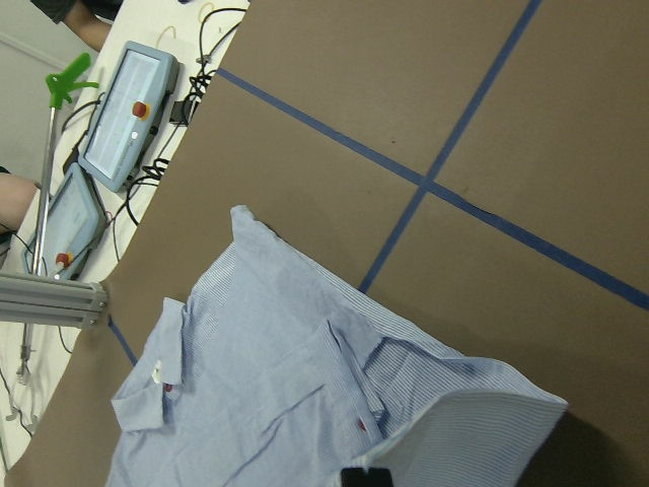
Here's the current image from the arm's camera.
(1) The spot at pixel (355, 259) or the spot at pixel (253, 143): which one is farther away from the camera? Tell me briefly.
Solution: The spot at pixel (253, 143) is the more distant one.
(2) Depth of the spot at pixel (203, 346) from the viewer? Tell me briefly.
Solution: The camera is 0.560 m from the spot at pixel (203, 346).
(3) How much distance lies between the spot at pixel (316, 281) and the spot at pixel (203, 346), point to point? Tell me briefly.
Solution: Close to 0.188 m.
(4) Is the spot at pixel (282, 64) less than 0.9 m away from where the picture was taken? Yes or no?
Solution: yes
